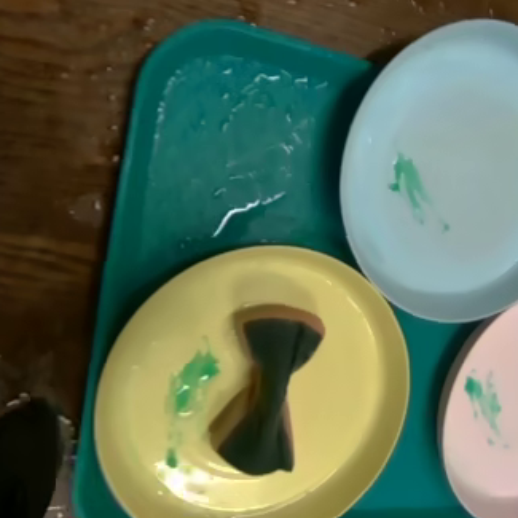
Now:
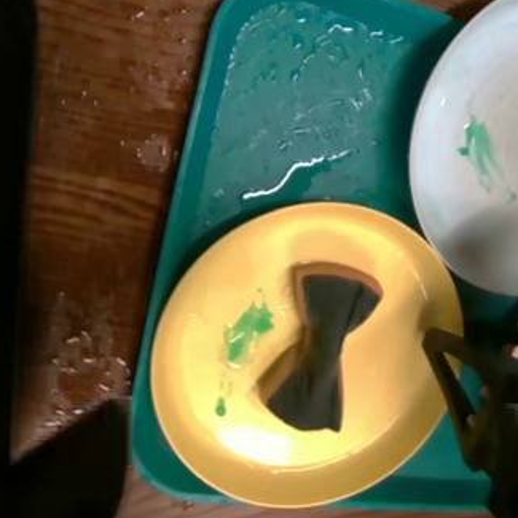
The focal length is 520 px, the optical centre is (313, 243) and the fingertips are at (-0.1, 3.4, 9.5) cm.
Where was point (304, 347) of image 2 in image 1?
[254, 391]
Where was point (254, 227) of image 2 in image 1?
[193, 275]
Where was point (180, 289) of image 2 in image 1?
[121, 342]
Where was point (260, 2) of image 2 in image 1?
[185, 57]
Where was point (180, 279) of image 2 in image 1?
[120, 333]
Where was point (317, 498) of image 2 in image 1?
out of view
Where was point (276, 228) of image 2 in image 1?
[216, 275]
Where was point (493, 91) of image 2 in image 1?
[416, 130]
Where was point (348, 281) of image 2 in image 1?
[288, 322]
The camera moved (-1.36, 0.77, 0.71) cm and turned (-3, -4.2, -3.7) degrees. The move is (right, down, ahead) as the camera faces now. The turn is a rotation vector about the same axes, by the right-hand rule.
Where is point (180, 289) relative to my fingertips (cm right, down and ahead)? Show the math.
In image 1: (121, 342)
Lens distortion: small, but there's too little parallax to triangulate reliably
Estimated depth ~ 27.2 cm
Right of the camera = (x - centre x) * depth / focal length = (180 - 313) * 27.2 / 520 = -7.0 cm
Down from the camera = (y - centre y) * depth / focal length = (289 - 243) * 27.2 / 520 = 2.4 cm
Offset = (right, down, depth) - fingertips = (-7.0, 2.4, 27.2) - (-0.1, 3.4, 9.5) = (-6.9, -1.0, 17.7) cm
Is that point where the fingertips would close? no
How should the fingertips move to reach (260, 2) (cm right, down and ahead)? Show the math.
In image 1: (185, 57)
Lens distortion: small
Corrected for the turn = (185, 57) rotated by (3, 4.2, 3.7) degrees = (236, 22)
Shift in x = 236 - 260 = -24 px
Pixels from centre = 236 - 313 = -77 px
Depth = (focal length * move right - pixels from centre * move ahead) / shift = (520 * (-1.36) - (-77) * 0.71) / (-24) = (-707.2 - (-54.67)) / (-24) = -652.53 / (-24) = 27.2 cm
Right of the camera = (x - centre x) * depth / focal length = (260 - 313) * 27.2 / 520 = -2.8 cm
Down from the camera = (y - centre y) * depth / focal length = (2 - 243) * 27.2 / 520 = -12.6 cm
Offset = (right, down, depth) - fingertips = (-2.8, -12.6, 27.2) - (-0.1, 3.4, 9.5) = (-2.7, -16.0, 17.7) cm
Is that point where the fingertips would close? no
